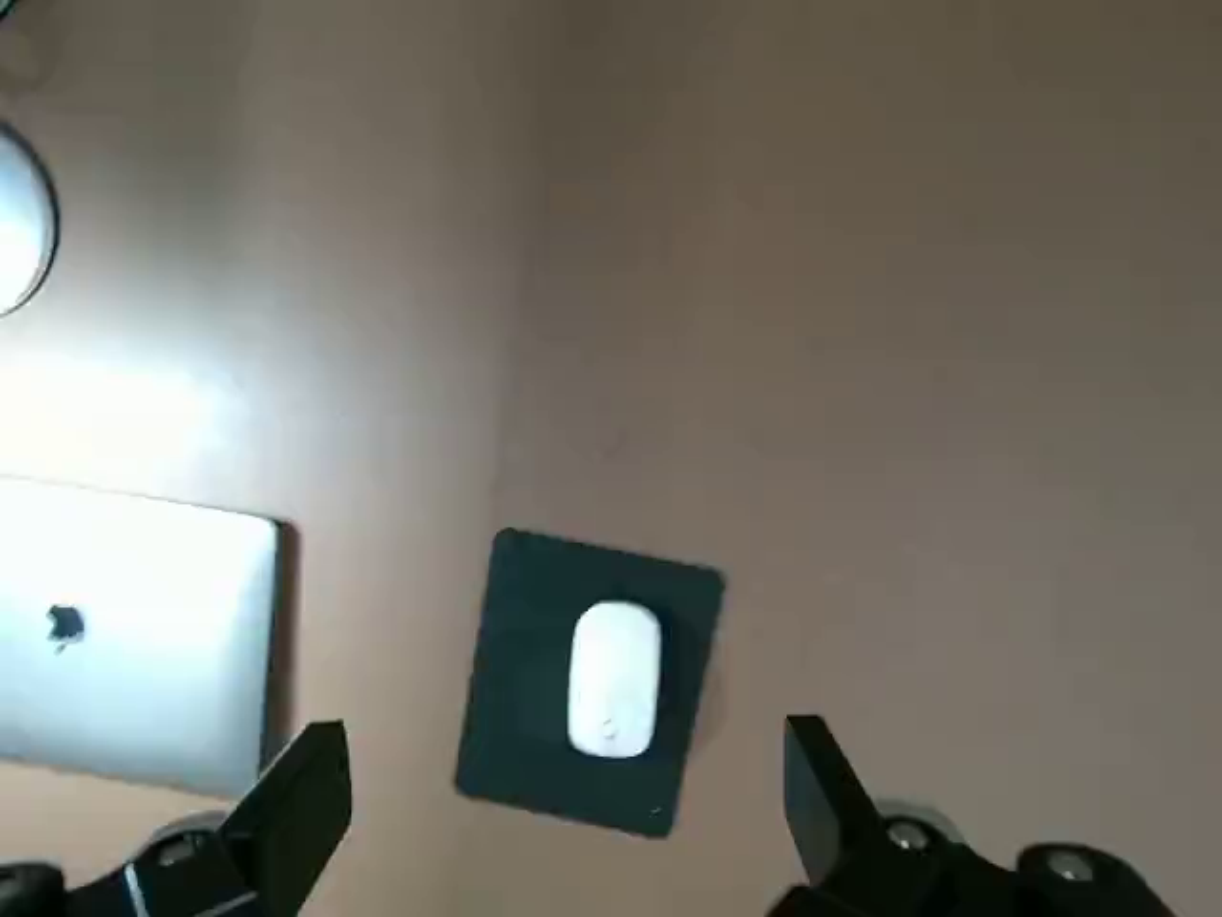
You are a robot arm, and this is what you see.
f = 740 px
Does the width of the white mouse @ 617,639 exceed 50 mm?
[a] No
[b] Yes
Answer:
[b] Yes
